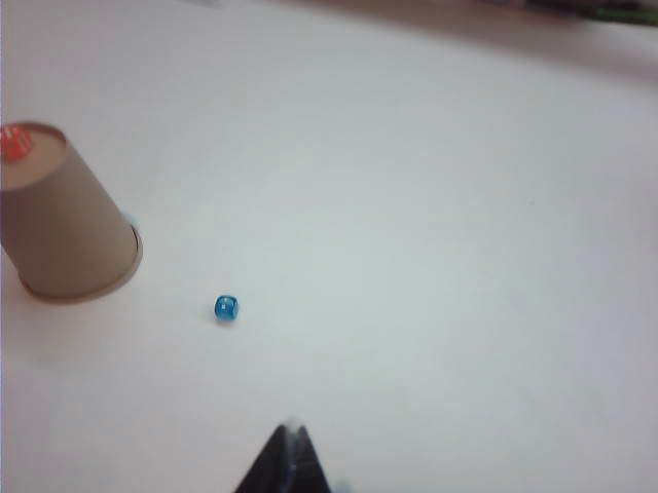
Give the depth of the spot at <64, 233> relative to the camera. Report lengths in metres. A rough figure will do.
Approximately 0.26 metres.
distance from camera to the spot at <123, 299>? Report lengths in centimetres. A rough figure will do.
The camera is 30 centimetres from the spot at <123, 299>.
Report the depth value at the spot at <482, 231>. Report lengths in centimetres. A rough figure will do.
The spot at <482, 231> sits about 35 centimetres away.
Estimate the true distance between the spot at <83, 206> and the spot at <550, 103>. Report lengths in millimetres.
Approximately 405 millimetres.
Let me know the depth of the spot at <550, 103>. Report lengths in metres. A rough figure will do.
It's roughly 0.44 metres from the lens.
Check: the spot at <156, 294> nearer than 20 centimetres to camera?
no
